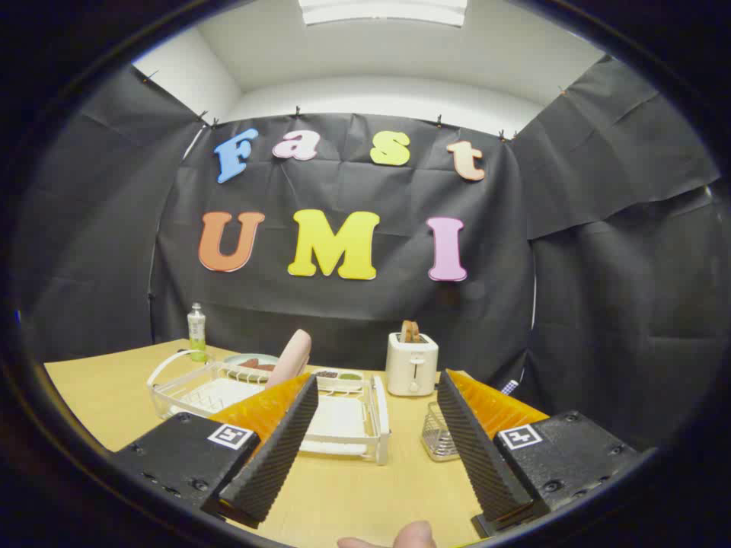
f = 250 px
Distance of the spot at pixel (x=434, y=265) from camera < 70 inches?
Yes.
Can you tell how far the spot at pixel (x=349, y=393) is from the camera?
About 529 millimetres.
